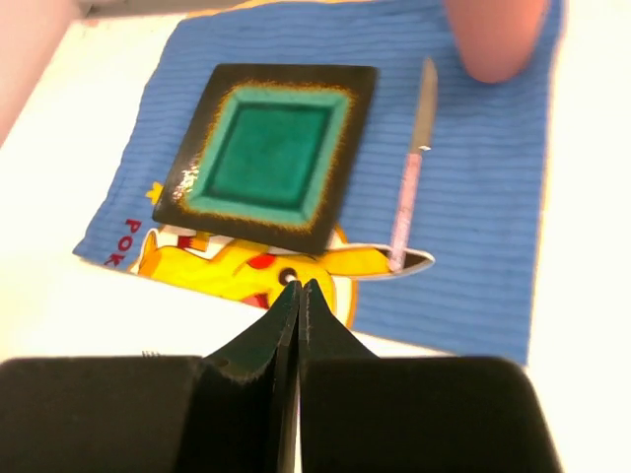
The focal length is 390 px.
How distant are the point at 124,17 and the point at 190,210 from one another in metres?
0.419

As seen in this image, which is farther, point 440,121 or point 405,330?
point 440,121

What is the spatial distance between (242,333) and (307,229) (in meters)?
0.276

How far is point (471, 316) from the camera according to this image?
308mm

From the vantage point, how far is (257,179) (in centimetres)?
41.1

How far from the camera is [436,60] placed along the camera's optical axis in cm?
39.8

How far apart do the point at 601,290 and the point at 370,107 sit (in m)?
0.262

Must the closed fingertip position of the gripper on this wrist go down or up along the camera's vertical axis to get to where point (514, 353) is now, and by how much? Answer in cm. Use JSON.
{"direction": "down", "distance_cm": 6.6}

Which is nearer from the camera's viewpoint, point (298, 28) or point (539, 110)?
point (539, 110)

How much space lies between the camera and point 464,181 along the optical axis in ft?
1.140

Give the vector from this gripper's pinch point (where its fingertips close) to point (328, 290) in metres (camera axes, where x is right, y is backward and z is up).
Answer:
(0.015, -0.205, -0.027)

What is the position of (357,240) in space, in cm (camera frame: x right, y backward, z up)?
(3.7, -36.1, -0.1)

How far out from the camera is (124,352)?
0.401 m

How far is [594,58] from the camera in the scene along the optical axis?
0.350 meters

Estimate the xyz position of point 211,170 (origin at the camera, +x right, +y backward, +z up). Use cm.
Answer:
(-11.8, -43.2, 7.6)

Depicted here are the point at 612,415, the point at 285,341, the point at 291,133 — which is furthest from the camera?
the point at 291,133

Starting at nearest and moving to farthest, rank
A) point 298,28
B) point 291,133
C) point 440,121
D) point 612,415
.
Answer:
point 612,415
point 440,121
point 291,133
point 298,28

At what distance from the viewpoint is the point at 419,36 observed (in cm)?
41.2

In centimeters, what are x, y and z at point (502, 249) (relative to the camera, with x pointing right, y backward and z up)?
(15.1, -31.6, -0.9)

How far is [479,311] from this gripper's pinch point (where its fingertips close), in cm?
21.1

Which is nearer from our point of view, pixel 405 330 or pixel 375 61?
pixel 405 330

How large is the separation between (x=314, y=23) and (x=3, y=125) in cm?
52.6

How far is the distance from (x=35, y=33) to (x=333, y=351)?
0.805 meters

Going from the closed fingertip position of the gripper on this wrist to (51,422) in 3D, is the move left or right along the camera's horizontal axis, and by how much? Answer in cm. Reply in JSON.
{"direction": "left", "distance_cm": 1.6}

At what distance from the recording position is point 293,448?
9.7 centimetres

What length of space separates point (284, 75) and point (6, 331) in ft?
1.474

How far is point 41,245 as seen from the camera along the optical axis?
49.6 cm
